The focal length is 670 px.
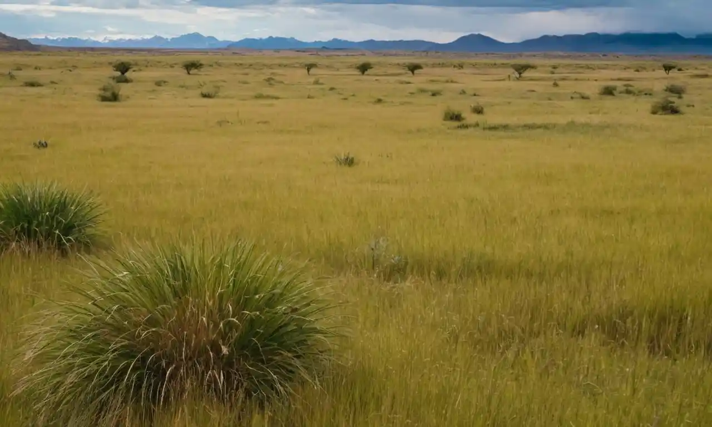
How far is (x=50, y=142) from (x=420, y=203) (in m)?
12.7

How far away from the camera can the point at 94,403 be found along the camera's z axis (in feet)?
12.2

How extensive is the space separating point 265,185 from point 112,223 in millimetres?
3853

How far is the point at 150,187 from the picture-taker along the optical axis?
40.3 feet

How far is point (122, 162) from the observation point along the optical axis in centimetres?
1539

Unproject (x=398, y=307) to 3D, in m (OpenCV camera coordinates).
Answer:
(0.37, 0.81, 5.84)

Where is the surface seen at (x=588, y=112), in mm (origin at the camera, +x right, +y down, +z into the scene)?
(11175, -4885, 32438)

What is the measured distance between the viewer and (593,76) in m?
79.2

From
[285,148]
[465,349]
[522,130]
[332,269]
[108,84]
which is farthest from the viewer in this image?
[108,84]

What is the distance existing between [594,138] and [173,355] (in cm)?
2018

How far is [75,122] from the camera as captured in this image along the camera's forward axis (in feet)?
80.4

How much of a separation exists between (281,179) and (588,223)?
246 inches

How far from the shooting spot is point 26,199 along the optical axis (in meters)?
7.68

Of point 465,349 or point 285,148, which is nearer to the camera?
point 465,349

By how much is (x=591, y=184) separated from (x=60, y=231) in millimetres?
9545

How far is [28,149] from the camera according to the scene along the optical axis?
17266 mm

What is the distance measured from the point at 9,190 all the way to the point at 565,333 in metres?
6.47

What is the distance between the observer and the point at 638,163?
15.9m

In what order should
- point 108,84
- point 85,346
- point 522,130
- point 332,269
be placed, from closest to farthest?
1. point 85,346
2. point 332,269
3. point 522,130
4. point 108,84

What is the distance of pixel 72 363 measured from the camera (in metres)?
4.00

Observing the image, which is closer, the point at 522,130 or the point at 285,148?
the point at 285,148

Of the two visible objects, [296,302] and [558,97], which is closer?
[296,302]

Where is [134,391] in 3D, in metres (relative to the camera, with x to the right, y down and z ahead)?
(-1.30, 1.04, 3.96)
